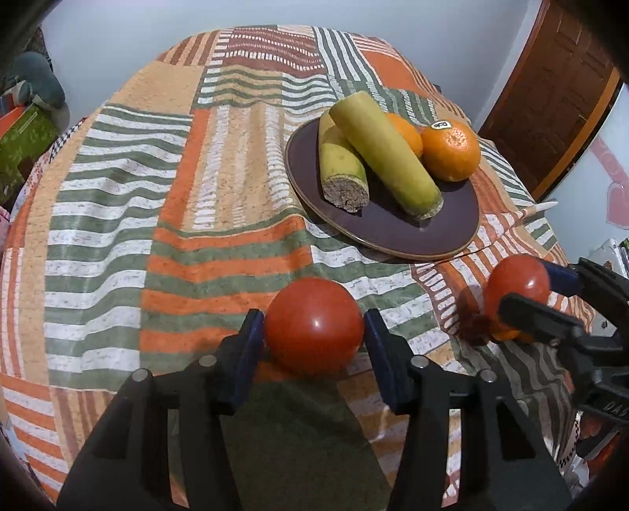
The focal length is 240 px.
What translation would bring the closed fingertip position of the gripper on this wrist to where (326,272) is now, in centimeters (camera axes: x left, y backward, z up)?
(-0.7, -1.4, 2.3)

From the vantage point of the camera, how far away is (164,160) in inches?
7.57

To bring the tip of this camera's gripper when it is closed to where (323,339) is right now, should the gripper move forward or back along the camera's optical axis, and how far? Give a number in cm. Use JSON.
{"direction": "back", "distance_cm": 3.3}

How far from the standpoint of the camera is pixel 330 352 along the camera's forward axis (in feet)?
0.323

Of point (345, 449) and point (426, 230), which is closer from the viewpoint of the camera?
point (345, 449)

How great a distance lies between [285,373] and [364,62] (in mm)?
530

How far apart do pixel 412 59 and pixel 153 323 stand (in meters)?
1.713

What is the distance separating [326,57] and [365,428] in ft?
1.722

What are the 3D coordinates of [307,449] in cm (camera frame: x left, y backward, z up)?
(0.4, -9.0, -9.6)

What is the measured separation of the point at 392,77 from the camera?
369 mm

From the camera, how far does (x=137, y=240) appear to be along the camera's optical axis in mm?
131

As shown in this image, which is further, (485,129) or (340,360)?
(485,129)

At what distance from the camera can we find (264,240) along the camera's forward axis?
16.3 cm

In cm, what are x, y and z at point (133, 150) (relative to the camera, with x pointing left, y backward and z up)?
(17.7, -17.1, 10.1)

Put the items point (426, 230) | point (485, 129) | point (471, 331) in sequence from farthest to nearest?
point (485, 129) > point (426, 230) > point (471, 331)

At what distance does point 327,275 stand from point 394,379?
8.1 centimetres

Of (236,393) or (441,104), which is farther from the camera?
(441,104)

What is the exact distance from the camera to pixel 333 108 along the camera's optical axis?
15.2 centimetres

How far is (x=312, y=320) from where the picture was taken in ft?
0.326

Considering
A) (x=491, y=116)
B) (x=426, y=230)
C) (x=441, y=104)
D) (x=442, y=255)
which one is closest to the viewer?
(x=442, y=255)

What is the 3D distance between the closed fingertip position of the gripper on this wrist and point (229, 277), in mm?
59

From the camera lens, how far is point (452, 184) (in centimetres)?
21.7

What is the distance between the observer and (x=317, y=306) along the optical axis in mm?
102

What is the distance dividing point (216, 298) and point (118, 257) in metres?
0.076

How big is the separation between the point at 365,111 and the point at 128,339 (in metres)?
0.208

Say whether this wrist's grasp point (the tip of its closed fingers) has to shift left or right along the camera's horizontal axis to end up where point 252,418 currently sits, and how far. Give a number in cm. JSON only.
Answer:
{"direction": "left", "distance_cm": 3.0}

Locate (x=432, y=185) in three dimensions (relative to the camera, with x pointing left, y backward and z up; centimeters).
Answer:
(-9.3, -17.0, 5.4)
